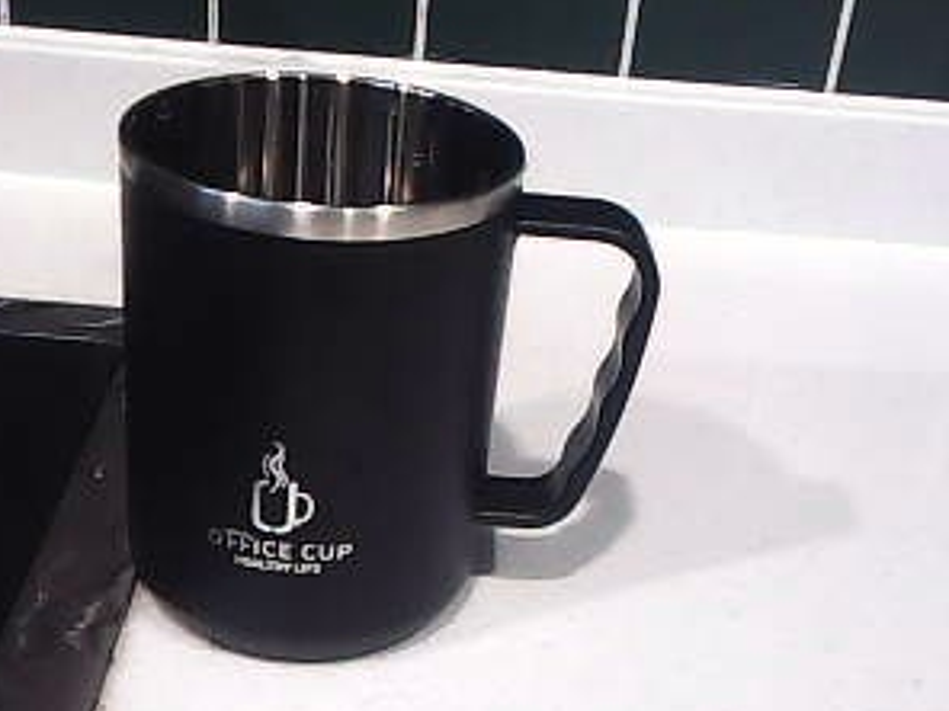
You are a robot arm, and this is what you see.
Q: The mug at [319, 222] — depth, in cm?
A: 27 cm.
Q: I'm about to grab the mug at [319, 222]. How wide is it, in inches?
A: 4 in, roughly.
